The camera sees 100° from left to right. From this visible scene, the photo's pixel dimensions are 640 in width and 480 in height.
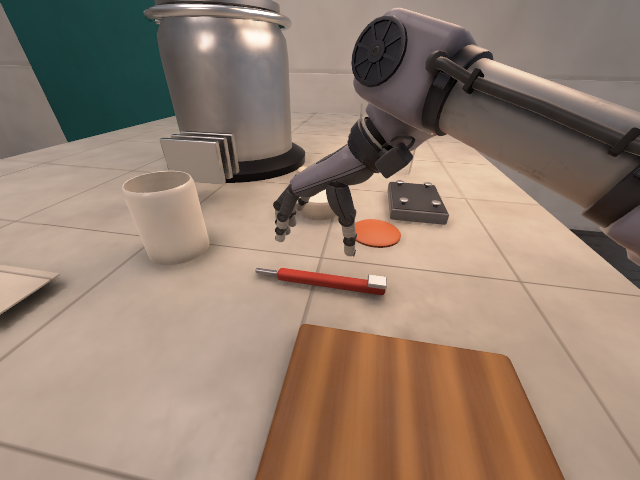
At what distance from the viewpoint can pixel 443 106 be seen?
0.578 feet

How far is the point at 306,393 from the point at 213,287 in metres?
0.241

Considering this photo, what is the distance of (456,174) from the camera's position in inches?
36.22

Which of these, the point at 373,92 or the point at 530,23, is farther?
the point at 530,23

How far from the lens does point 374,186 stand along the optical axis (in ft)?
2.676

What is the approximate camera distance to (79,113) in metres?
2.613

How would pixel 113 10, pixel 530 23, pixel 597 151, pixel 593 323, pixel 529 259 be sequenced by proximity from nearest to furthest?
pixel 597 151 < pixel 593 323 < pixel 529 259 < pixel 530 23 < pixel 113 10

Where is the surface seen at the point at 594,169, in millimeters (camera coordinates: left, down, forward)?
(-136, -35, 132)

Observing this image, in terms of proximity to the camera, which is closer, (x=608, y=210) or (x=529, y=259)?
(x=608, y=210)

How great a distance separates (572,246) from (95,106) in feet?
11.692

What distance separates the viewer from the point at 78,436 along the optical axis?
0.262 meters

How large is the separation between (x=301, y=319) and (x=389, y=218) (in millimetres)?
365

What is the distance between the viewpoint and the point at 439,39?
0.165 m

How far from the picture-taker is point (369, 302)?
1.367ft

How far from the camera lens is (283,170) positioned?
0.875 metres

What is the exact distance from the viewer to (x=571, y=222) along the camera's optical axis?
2.378m

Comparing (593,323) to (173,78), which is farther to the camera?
(173,78)

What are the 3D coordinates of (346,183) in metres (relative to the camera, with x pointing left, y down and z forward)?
(-0.031, -0.066, 0.311)

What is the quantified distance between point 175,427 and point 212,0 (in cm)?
85.7

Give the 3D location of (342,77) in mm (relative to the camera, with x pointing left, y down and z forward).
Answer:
(-176, -1268, 2085)

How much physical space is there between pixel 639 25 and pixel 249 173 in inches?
103.86

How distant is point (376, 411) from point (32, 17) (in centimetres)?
372.5

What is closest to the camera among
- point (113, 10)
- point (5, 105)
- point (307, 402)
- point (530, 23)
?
point (307, 402)
